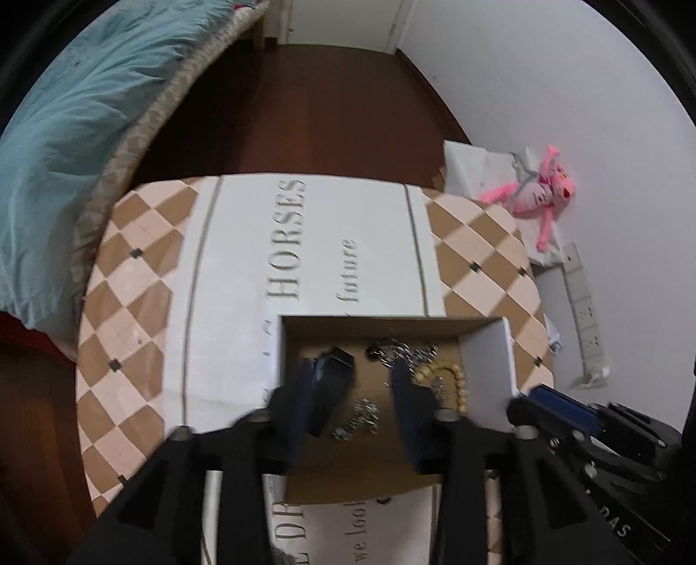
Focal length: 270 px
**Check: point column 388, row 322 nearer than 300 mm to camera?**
Yes

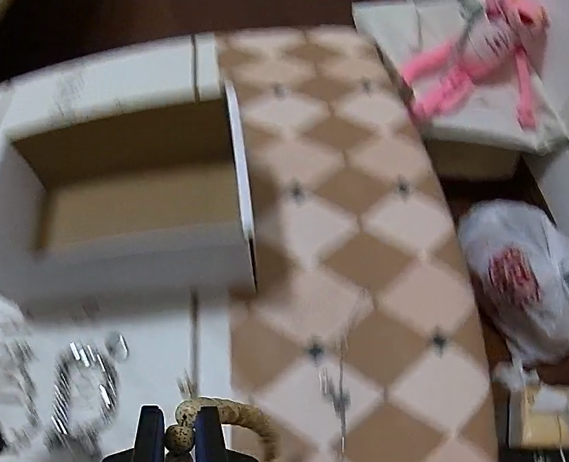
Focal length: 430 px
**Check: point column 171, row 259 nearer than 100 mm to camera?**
No

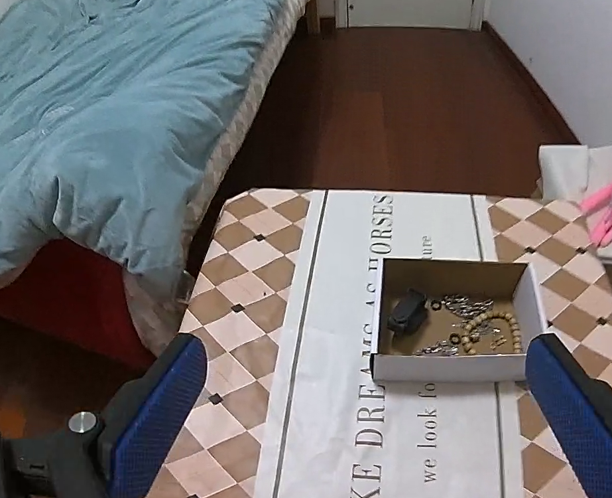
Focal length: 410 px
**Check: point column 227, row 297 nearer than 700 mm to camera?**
Yes

